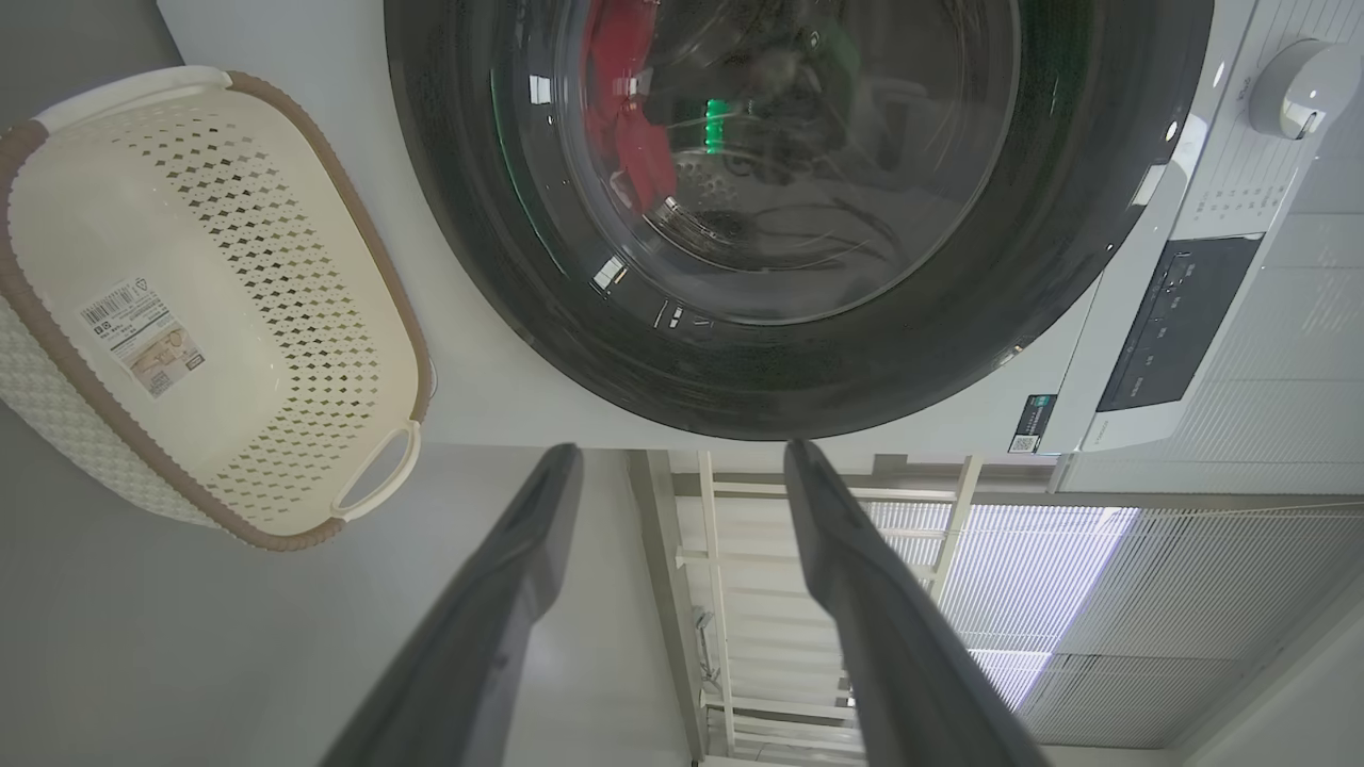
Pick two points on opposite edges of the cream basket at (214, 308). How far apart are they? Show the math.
True size: about 28.3 cm
Opposite edges: (214, 69), (214, 523)
Size in the image = 523 - 69 = 454 px
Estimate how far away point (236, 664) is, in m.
0.447
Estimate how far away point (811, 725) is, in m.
2.546
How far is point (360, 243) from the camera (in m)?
0.429
